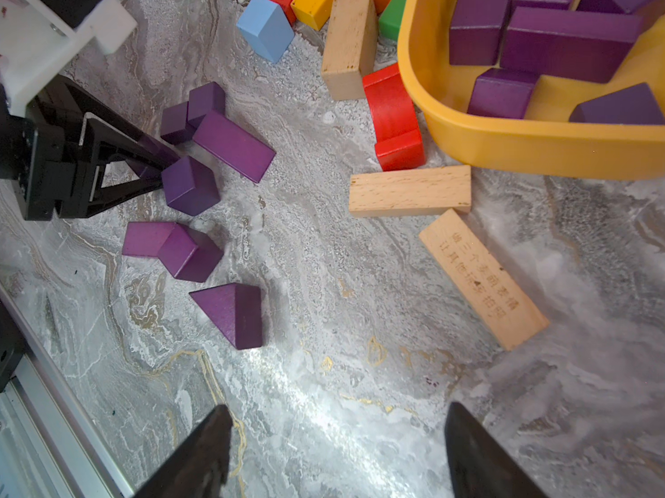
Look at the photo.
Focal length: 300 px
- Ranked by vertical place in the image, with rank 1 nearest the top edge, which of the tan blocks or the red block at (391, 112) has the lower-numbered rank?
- The red block.
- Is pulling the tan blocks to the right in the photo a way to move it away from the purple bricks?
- Yes.
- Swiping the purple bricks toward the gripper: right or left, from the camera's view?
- Right.
